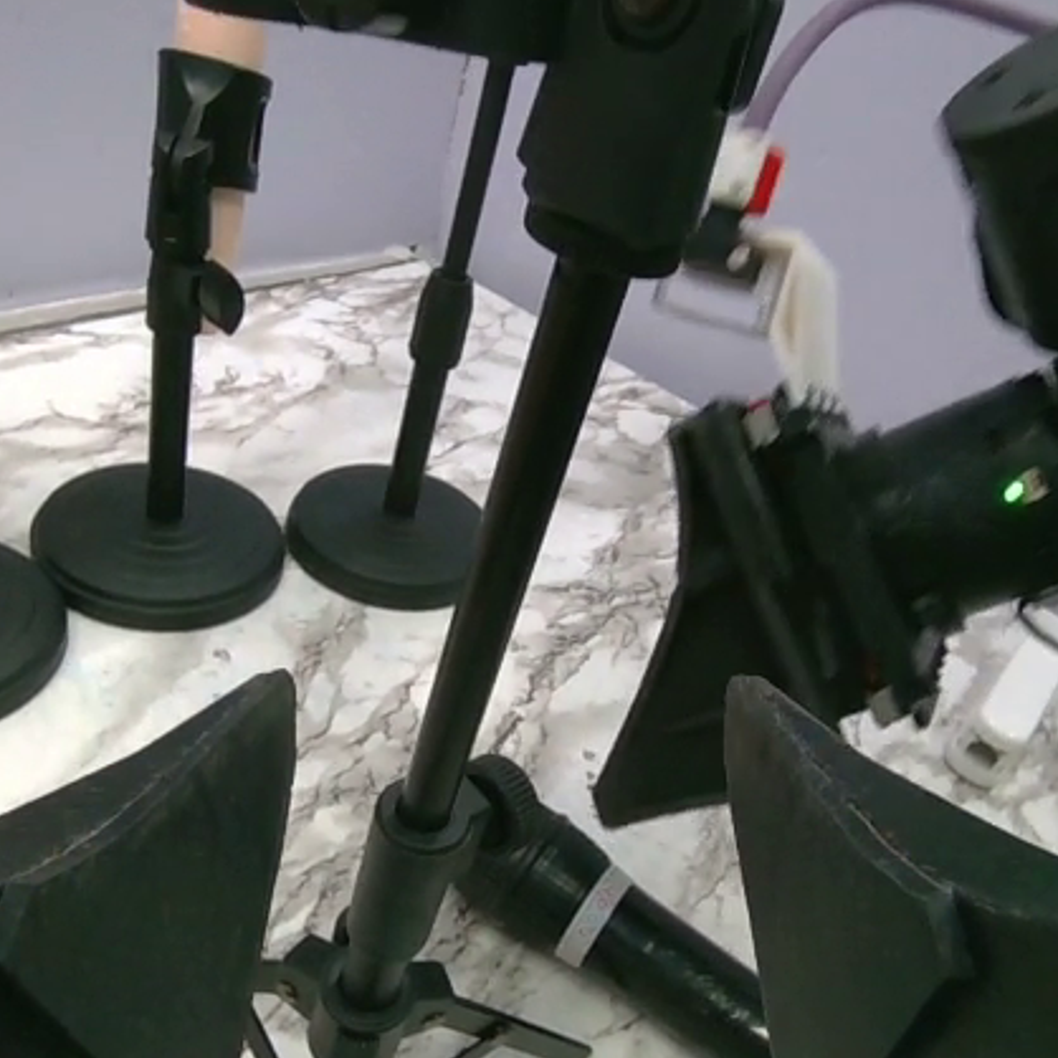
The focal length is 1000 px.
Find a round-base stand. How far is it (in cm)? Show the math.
Pixel: (132, 573)
Edge pixels: (30, 537), (282, 561)
Apparent size = sqrt((282 - 30)**2 + (561 - 537)**2) = 253 px
True size ~ 10.9 cm
Depth = focal length * true size / apparent size = 1000 * 10.9 / 253 = 43.1 cm
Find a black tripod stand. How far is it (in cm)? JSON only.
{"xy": [380, 535], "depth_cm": 50.2}
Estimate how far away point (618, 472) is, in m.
0.660
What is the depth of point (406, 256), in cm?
87.6
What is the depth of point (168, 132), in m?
0.367
